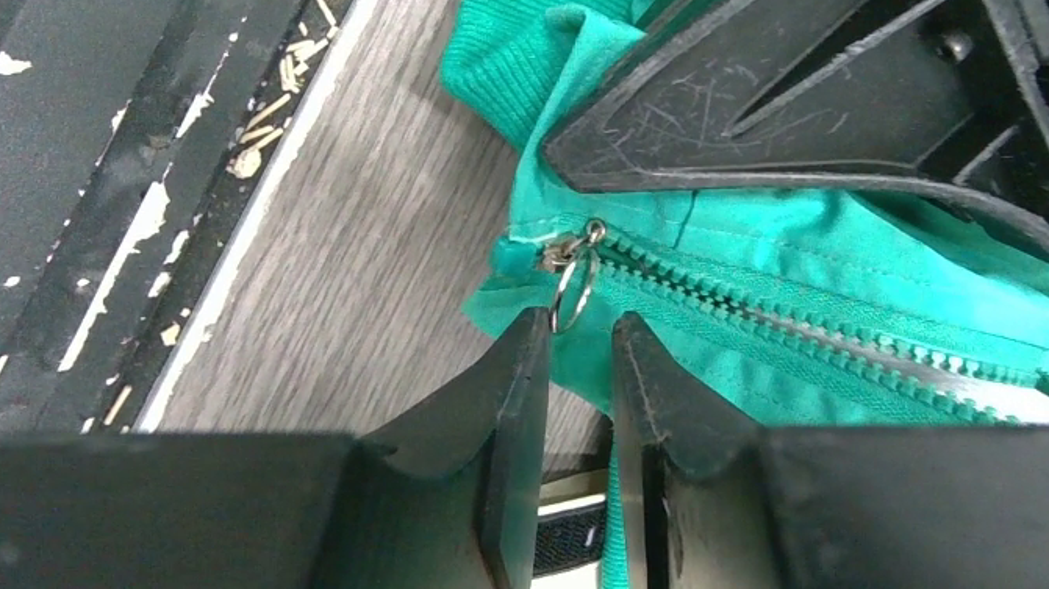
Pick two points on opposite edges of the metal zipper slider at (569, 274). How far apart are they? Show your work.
True span ≈ 1.1 cm
Opposite edges: (540, 265), (592, 281)
Apparent span = √((592 - 540)² + (281 - 265)²) = 54 px
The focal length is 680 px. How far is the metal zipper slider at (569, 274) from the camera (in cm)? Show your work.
Depth = focal length × true span / apparent span = 680 × 1.1 / 54 = 13.9 cm
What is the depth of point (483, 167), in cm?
16.9
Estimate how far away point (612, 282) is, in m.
0.142
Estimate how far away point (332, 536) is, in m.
0.036
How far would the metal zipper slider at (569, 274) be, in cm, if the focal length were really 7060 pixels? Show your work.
Depth = focal length × true span / apparent span = 7060 × 1.1 / 54 = 143.8 cm
